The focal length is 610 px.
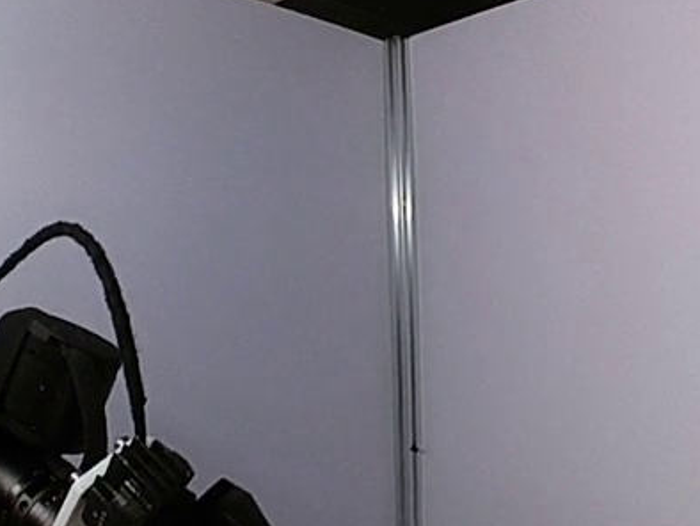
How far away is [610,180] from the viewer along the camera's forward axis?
71.1 cm

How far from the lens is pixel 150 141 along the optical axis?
67.3 cm

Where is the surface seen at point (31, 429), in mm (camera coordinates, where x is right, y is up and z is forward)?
(-163, -82, 270)

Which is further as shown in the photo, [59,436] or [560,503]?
[560,503]

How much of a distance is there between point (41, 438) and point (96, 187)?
1.356 feet

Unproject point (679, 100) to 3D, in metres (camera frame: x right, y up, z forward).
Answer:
(0.395, 0.200, 0.639)

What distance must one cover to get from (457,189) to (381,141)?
0.483 feet

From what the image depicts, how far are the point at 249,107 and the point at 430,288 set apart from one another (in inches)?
15.11

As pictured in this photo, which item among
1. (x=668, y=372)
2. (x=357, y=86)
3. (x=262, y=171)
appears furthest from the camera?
(x=357, y=86)

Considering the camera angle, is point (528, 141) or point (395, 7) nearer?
point (528, 141)

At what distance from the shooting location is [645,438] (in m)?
0.665

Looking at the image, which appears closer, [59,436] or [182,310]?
[59,436]

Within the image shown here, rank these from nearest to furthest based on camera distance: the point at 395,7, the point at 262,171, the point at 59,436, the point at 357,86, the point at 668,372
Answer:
1. the point at 59,436
2. the point at 668,372
3. the point at 262,171
4. the point at 357,86
5. the point at 395,7

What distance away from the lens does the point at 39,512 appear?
0.253 m

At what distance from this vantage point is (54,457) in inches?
11.17

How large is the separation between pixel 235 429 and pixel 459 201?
1.491 ft

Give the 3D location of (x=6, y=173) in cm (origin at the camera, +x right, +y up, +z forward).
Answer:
(-35.7, 9.5, 55.6)

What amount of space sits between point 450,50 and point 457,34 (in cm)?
2.8

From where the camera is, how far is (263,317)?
77.4 centimetres

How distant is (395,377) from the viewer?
94.0 cm

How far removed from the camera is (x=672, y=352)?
64.6cm

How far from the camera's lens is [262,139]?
78.5 centimetres

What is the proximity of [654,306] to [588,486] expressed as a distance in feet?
0.832
